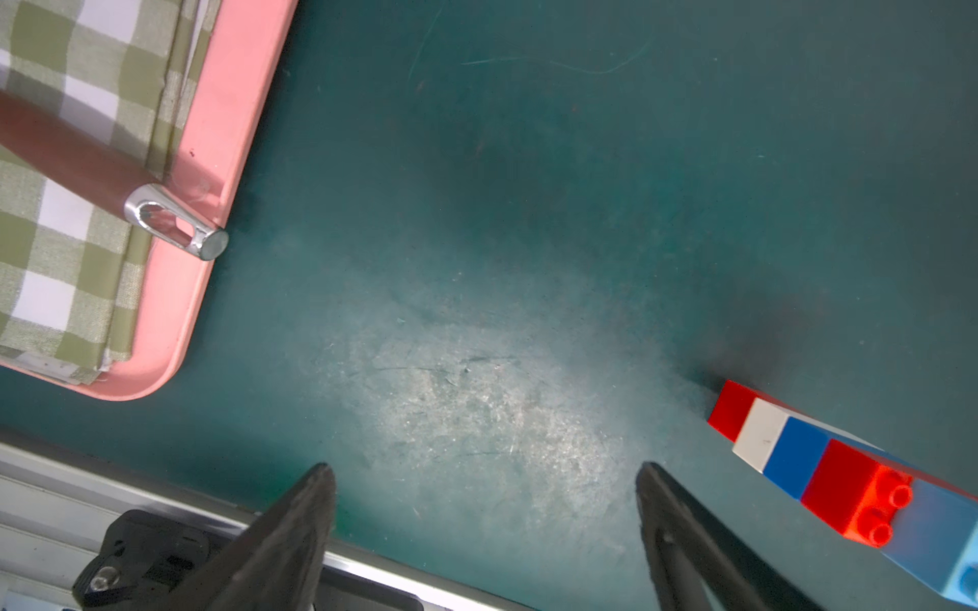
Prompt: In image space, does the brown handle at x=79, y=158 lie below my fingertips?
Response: No.

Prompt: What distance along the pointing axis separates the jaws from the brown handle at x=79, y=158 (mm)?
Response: The brown handle at x=79, y=158: 100 millimeters.

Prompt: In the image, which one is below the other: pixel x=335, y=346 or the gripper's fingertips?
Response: In the image, the gripper's fingertips are below pixel x=335, y=346.

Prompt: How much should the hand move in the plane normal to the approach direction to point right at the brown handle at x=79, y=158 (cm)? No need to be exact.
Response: Move 18 centimeters left and 7 centimeters up.

